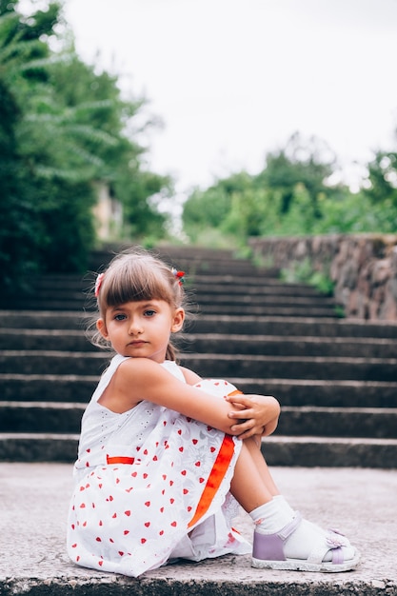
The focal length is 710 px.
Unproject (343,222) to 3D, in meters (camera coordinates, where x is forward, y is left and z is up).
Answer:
(8.73, -1.77, 0.93)

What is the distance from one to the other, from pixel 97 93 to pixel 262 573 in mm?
14922

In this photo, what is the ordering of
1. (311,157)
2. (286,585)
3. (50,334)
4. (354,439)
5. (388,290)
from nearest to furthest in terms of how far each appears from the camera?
(286,585)
(354,439)
(50,334)
(388,290)
(311,157)

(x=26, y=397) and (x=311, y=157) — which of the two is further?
(x=311, y=157)

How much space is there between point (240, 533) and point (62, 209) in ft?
20.5

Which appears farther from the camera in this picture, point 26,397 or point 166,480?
point 26,397

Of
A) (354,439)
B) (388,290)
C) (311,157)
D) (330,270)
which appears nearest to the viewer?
(354,439)

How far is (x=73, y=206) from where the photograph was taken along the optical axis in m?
8.07

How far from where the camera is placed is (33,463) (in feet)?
11.5

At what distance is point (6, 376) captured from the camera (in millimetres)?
4188

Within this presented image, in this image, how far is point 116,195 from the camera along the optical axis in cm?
2009

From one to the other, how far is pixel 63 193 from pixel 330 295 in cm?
312

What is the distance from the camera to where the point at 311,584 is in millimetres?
1705

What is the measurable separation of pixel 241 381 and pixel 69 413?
103cm

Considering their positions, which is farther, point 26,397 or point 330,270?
point 330,270

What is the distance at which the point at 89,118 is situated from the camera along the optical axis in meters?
14.8

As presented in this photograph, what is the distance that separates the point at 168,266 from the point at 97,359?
244cm

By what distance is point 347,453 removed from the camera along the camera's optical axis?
3580 millimetres

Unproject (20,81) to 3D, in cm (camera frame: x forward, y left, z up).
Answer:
(681, 170, 207)

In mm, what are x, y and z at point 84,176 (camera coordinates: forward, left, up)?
(8633, 1383, 1470)

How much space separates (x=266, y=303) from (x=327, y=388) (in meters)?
2.43

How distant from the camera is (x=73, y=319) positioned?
5312mm

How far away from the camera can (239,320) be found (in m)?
5.38
